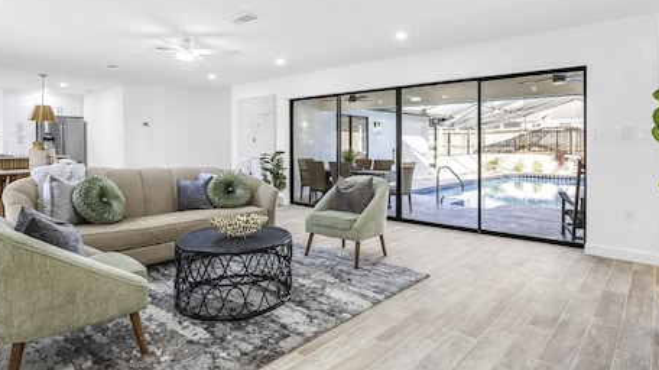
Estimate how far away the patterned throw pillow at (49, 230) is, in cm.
214.3
